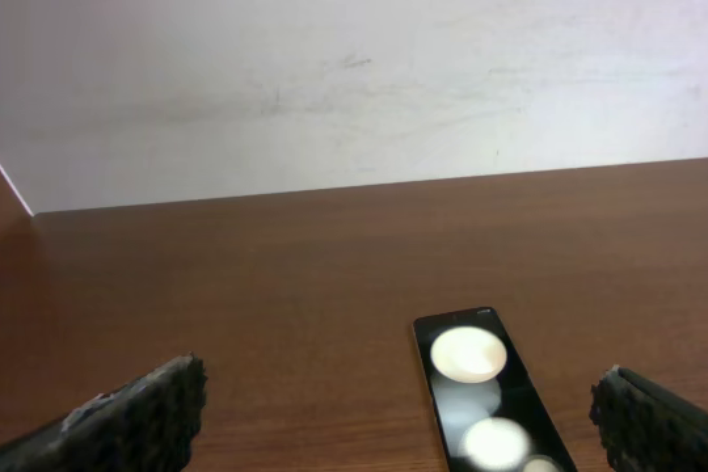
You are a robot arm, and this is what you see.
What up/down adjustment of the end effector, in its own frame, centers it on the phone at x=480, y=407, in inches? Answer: 5.9 in down
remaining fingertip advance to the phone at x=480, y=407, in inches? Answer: 5.1 in
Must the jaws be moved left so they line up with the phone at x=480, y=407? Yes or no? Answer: No
